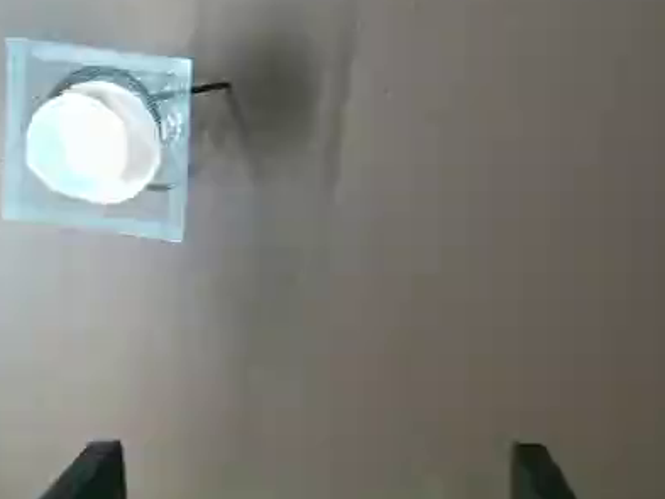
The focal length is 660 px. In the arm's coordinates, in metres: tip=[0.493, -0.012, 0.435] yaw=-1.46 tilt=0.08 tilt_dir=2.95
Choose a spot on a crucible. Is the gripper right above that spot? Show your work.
Crucible: pixel (95, 139)
Where the gripper would land: (363, 187)
Gap right in the image ≈ -0.177 m
Gap up in the image ≈ 0.054 m
Image right, in the arm's axes = (cos(yaw), sin(yaw)) = (cos(-1.46), sin(-1.46)) = (0.111, -0.994)
Image up, in the arm's axes = (-sin(yaw), cos(yaw)) = (0.994, 0.111)
Move = gap right * image right + gap up * image up = -0.177 * (0.111, -0.994) + 0.054 * (0.994, 0.111) = (0.034, 0.182) m
New position = tip + move = (0.493, -0.012) + (0.034, 0.182) = (0.527, 0.170) m
Distance to move = sqrt(0.034^2 + 0.182^2) = 0.185 m
Lined up (within 0.02 m)? 0.185 >= 0.02, so no
